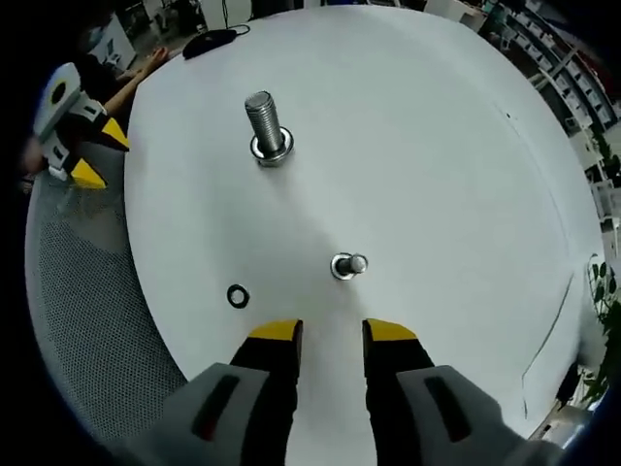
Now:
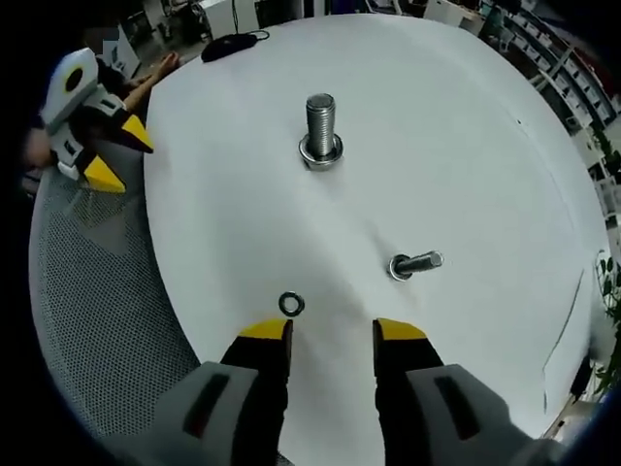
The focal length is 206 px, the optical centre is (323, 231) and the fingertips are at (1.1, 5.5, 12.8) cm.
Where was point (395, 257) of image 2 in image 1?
[337, 256]
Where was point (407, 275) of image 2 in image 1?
[345, 274]
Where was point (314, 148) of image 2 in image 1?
[264, 145]
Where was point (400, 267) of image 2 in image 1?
[340, 266]
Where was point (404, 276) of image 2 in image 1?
[344, 275]
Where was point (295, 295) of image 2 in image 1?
[241, 287]
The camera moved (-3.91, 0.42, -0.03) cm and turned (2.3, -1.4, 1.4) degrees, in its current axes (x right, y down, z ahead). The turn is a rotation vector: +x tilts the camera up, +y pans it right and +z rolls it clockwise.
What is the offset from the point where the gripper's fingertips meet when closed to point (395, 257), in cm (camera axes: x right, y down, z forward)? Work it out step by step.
In image 1: (337, 256)
Lens distortion: too large to triangulate
Depth by eye ≈ 14.6 cm
Right of the camera ≈ 5.4 cm
Down from the camera ≈ 2.0 cm
Offset = (right, down, depth) - fingertips = (5.4, 2.0, 14.6) - (1.1, 5.5, 12.8) = (4.3, -3.5, 1.8) cm
Is that point where the fingertips would close? no
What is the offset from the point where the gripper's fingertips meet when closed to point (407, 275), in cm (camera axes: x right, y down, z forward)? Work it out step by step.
In image 1: (345, 274)
Lens distortion: too large to triangulate
Depth by eye ≈ 14.2 cm
Right of the camera ≈ 6.3 cm
Down from the camera ≈ 3.3 cm
Offset = (right, down, depth) - fingertips = (6.3, 3.3, 14.2) - (1.1, 5.5, 12.8) = (5.2, -2.2, 1.4) cm
Is that point where the fingertips would close? no
